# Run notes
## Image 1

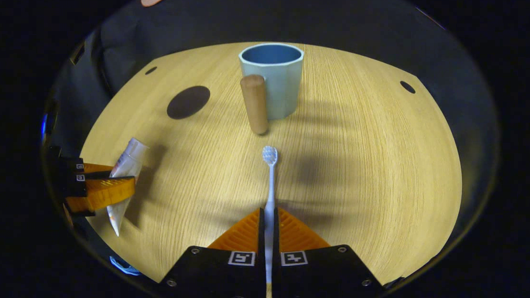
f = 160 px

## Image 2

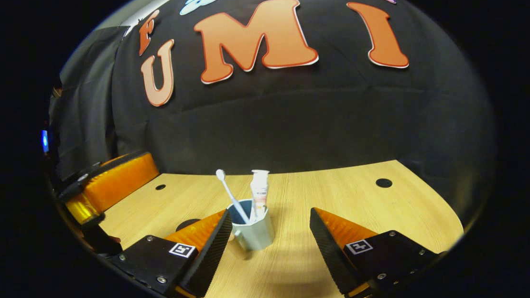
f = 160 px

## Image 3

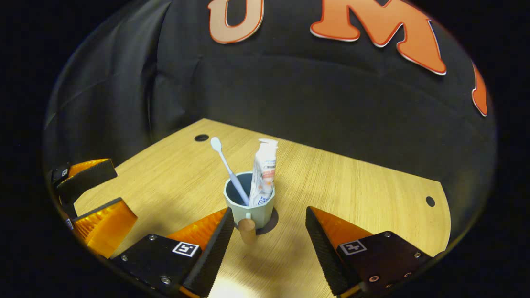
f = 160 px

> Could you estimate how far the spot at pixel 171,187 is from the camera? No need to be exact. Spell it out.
thirty-two centimetres
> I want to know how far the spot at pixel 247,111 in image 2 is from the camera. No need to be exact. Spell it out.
forty-six centimetres
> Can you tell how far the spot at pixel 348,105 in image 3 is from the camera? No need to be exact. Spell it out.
thirty-three centimetres
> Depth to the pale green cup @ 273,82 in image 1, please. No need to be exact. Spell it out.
sixteen centimetres
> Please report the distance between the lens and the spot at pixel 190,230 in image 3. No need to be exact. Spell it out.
nine centimetres
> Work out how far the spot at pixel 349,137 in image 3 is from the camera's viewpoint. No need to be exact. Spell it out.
thirty-eight centimetres
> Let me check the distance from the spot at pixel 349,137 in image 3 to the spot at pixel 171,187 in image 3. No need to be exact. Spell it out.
fifty centimetres
